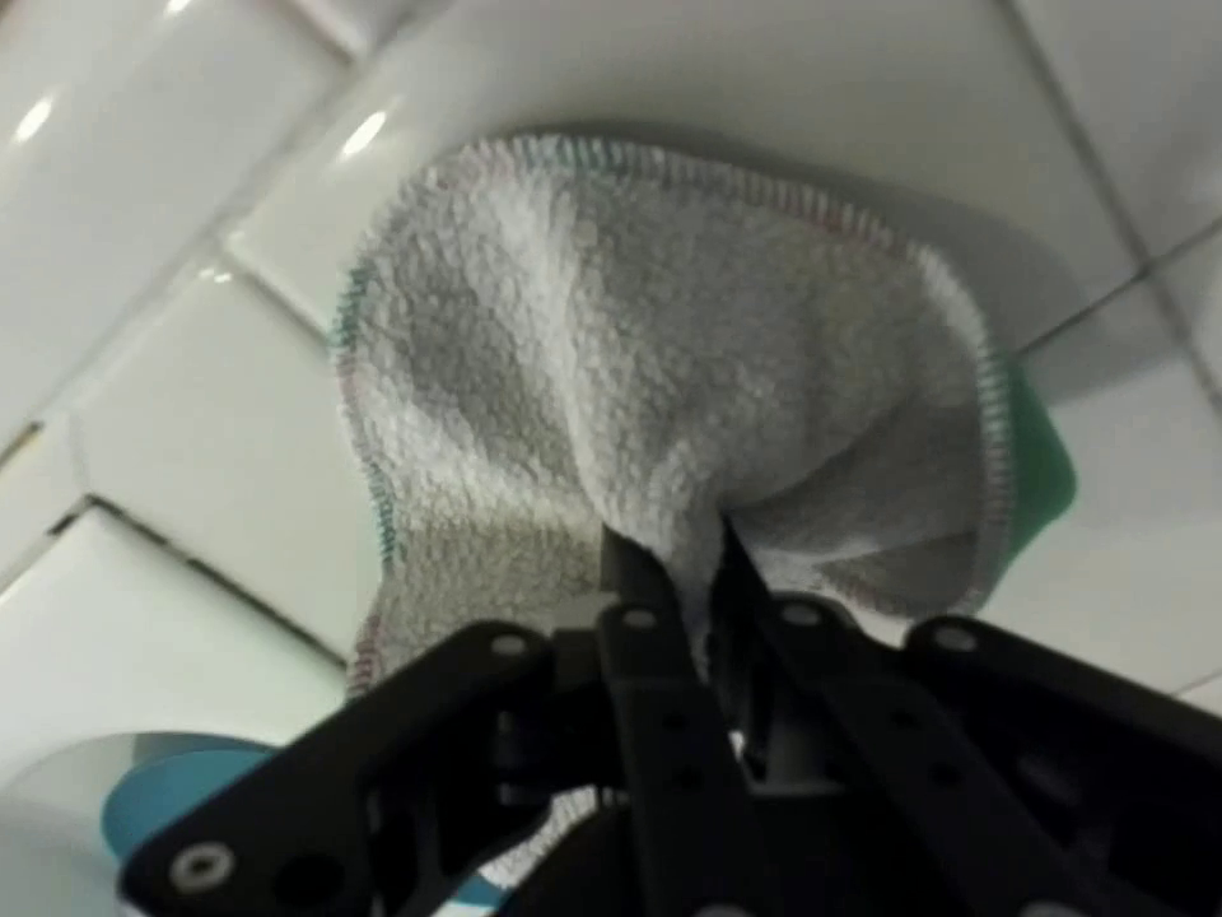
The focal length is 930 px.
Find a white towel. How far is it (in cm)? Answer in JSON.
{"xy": [653, 345], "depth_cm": 14.1}
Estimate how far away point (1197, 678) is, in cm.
21.5
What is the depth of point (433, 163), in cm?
14.4
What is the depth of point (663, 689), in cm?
10.3
